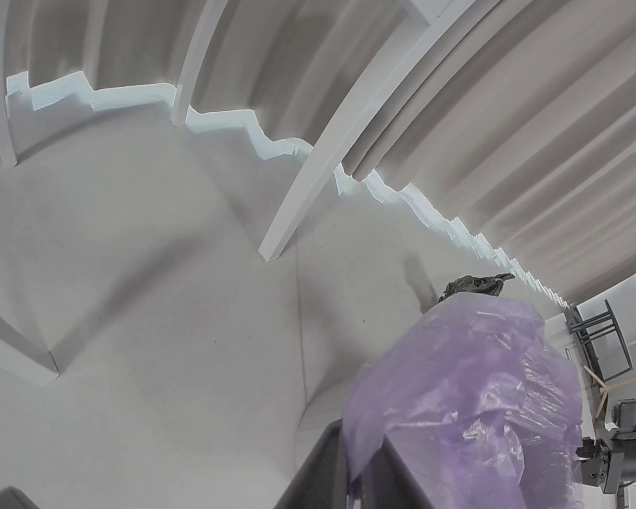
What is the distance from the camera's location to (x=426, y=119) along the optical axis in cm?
58.1

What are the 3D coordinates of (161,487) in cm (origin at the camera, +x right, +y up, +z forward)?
(-16.6, -22.0, 15.9)

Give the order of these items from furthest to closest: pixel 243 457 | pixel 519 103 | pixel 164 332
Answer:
1. pixel 519 103
2. pixel 164 332
3. pixel 243 457

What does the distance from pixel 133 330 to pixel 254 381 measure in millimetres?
157

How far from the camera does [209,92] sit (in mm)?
468

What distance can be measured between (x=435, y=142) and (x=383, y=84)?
0.492 meters

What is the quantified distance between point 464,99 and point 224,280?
654mm

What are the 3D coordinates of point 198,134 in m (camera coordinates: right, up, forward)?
(-0.256, 0.260, 0.493)

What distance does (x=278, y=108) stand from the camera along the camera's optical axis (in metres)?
0.513

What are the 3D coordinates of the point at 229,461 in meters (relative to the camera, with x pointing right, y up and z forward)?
(-0.104, -0.218, 0.207)

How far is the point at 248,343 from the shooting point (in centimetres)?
30.4

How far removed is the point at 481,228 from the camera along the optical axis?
0.834 metres

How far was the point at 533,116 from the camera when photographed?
51.5 cm

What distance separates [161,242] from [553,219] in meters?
1.352

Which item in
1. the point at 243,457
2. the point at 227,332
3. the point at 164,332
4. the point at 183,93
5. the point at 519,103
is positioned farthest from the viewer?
the point at 519,103

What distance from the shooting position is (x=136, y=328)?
0.249 meters

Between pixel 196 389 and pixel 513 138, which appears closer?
pixel 196 389

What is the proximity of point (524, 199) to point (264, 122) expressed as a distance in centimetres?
85.2

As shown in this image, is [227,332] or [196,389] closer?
[196,389]

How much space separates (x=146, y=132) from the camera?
42.6 centimetres

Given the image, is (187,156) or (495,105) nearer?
(187,156)

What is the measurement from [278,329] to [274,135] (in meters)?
0.435

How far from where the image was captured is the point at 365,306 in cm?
44.0
